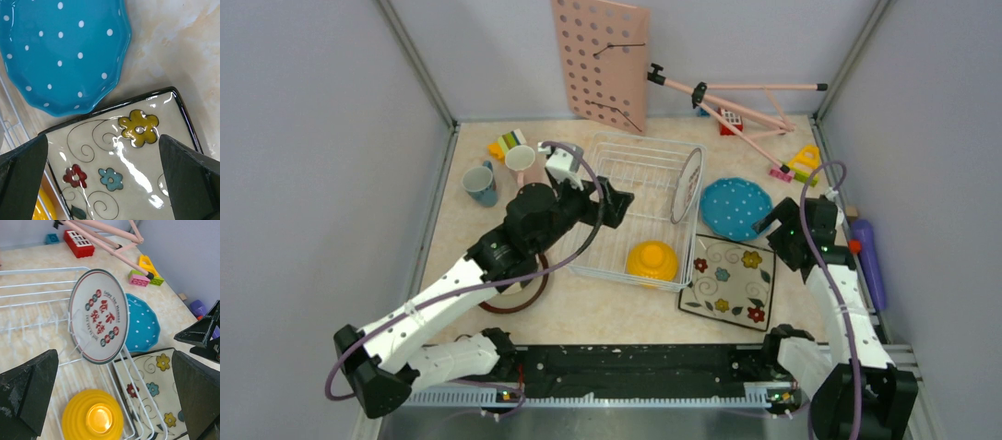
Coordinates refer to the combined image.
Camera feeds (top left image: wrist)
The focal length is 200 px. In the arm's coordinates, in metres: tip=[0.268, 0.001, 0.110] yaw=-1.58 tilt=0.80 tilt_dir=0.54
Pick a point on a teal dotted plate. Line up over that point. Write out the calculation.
Teal dotted plate: at (60, 50)
Going straight down, the gripper lands at: (139, 116)
Gap right in the picture ≈ -0.108 m
Gap up in the picture ≈ 0.074 m
Picture right, in the arm's axes = (cos(yaw), sin(yaw)) = (cos(-1.58), sin(-1.58)) = (-0.009, -1.000)
Picture up, in the arm's axes = (-sin(yaw), cos(yaw)) = (1.000, -0.009)
Move = gap right * picture right + gap up * picture up = -0.108 * (-0.009, -1.000) + 0.074 * (1.000, -0.009) = (0.075, 0.107) m
Target = tip + move = (0.268, 0.001) + (0.075, 0.107) = (0.343, 0.108) m
Distance to move = sqrt(0.075^2 + 0.107^2) = 0.131 m
Lined up already (within 0.02 m)? 0.131 >= 0.02, so no
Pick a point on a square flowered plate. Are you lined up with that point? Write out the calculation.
Square flowered plate: at (130, 156)
Going straight down, the gripper lands at: (139, 116)
Gap right in the picture ≈ -0.013 m
Gap up in the picture ≈ -0.054 m
Picture right, in the arm's axes = (cos(yaw), sin(yaw)) = (cos(-1.58), sin(-1.58)) = (-0.009, -1.000)
Picture up, in the arm's axes = (-sin(yaw), cos(yaw)) = (1.000, -0.009)
Move = gap right * picture right + gap up * picture up = -0.013 * (-0.009, -1.000) + (-0.054) * (1.000, -0.009) = (-0.054, 0.013) m
Target = tip + move = (0.268, 0.001) + (-0.054, 0.013) = (0.214, 0.014) m
Distance to move = sqrt((-0.054)^2 + 0.013^2) = 0.056 m
Lined up (within 0.02 m)? 0.056 >= 0.02, so no
